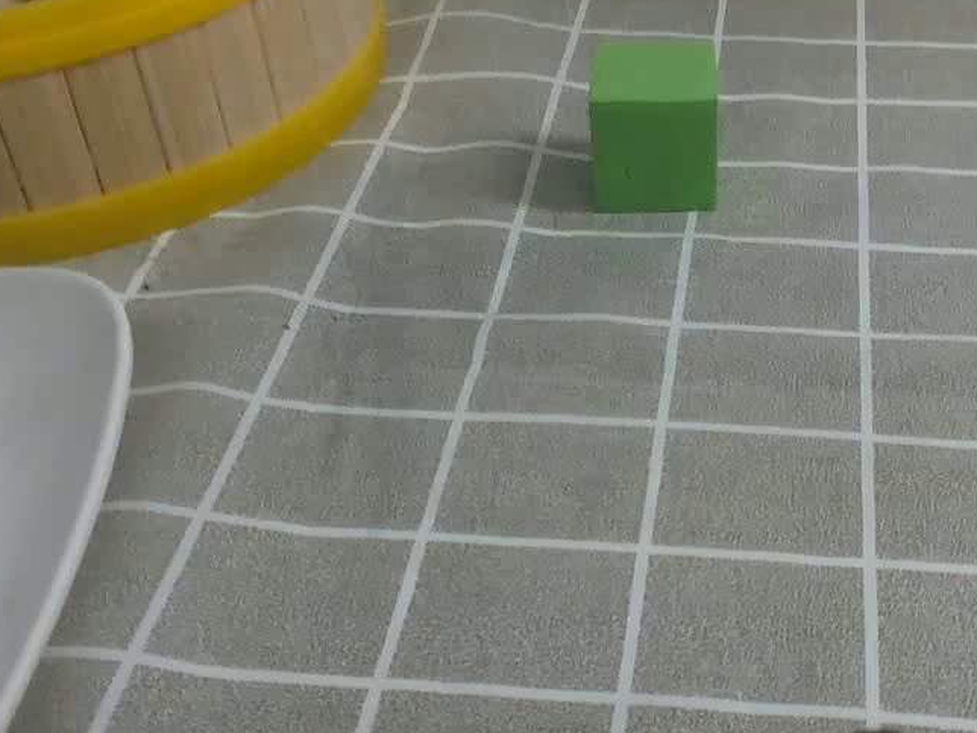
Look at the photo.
- Planning a pinch grasp: is the green cube narrower than the 7 cm finger gap? Reply YES or NO.
- YES
